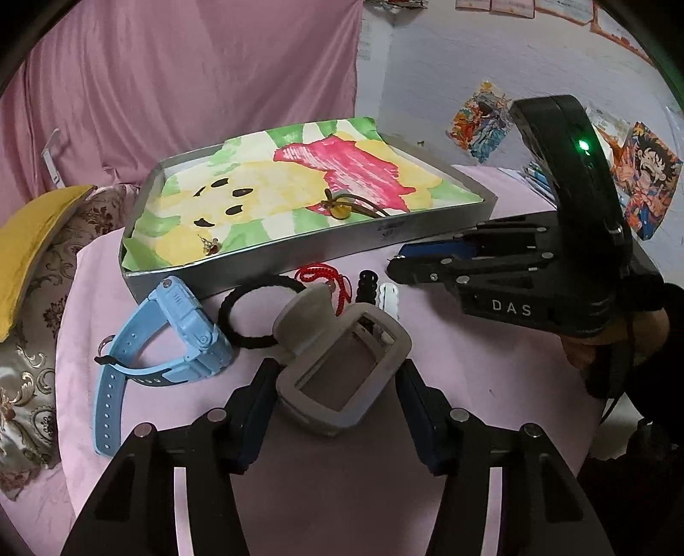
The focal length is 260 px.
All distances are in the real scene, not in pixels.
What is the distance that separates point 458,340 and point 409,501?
0.103 m

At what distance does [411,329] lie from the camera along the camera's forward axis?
15.8cm

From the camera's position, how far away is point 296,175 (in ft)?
0.928

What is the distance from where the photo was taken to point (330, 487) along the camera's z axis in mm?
95

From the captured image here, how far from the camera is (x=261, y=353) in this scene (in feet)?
0.447

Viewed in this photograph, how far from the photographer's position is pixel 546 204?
386mm

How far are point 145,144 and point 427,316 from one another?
4.288ft

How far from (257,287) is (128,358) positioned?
95 millimetres

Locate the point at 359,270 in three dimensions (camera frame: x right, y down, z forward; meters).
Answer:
(0.016, -0.020, 0.188)

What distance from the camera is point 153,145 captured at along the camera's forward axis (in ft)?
2.664

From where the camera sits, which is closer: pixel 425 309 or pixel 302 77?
pixel 425 309

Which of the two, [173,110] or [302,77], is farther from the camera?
[302,77]

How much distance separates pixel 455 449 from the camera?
62mm

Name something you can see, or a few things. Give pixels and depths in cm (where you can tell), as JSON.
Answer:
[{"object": "grey watch case", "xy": [342, 377], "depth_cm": 11.2}, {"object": "black braided bracelet", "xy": [257, 312]}, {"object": "tray", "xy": [299, 257], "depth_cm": 16.9}, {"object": "blue watch", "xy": [180, 334], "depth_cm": 10.1}]

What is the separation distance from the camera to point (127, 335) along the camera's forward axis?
11.1 cm

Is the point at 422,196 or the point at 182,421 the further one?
the point at 422,196

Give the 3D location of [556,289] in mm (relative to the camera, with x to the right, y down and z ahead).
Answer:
(94, -4, 84)

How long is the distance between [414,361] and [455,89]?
129.1cm
